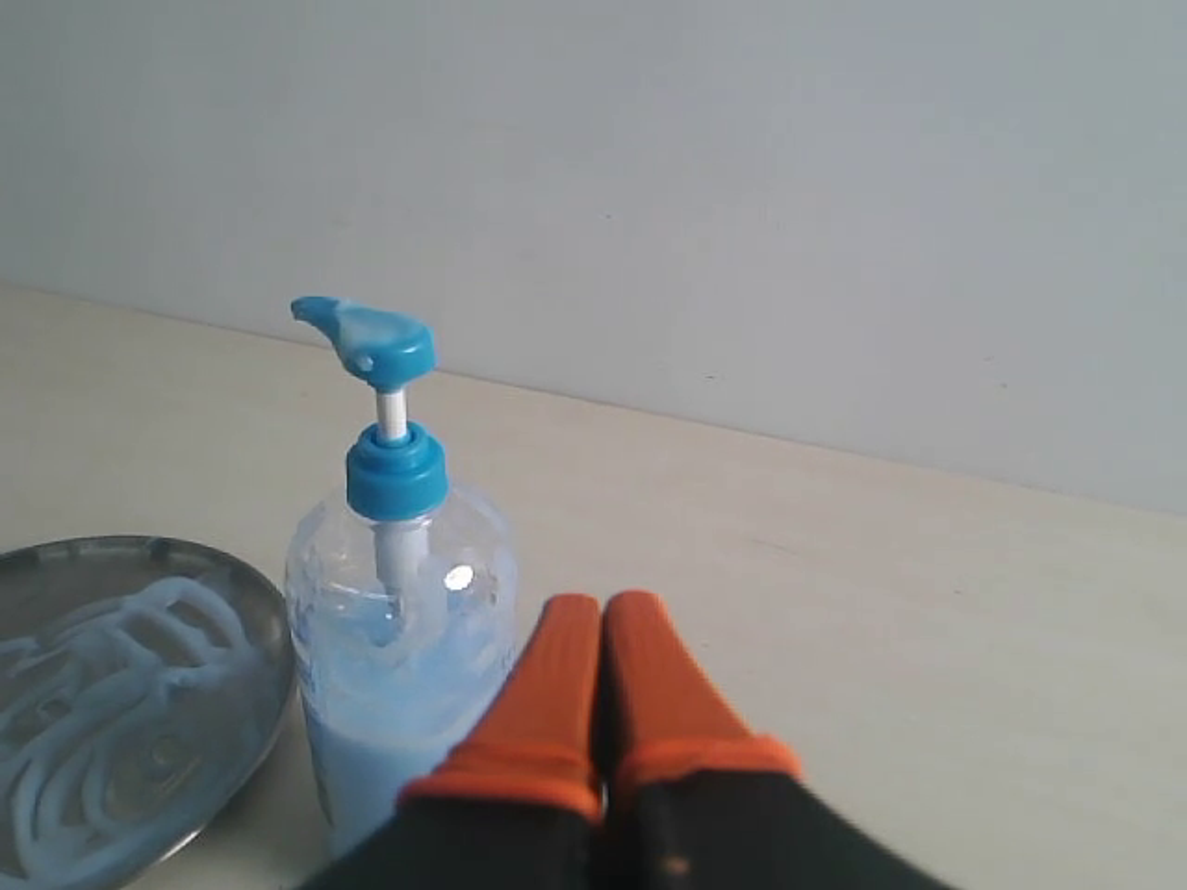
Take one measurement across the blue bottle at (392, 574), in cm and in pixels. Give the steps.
Real span ≈ 8.6 cm
Edge pixels: (284, 577), (516, 571)
Span in pixels = √((516 − 284)² + (577 − 571)²) = 232 px
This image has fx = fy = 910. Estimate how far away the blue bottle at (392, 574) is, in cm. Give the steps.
Depth = focal length × real span / span in pixels = 910 × 8.6 / 232 = 33.7 cm
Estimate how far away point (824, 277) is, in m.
0.648
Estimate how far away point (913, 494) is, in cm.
67.0
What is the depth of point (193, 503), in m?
0.643
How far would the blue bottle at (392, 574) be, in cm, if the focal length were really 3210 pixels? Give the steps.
Depth = focal length × real span / span in pixels = 3210 × 8.6 / 232 = 119.0 cm
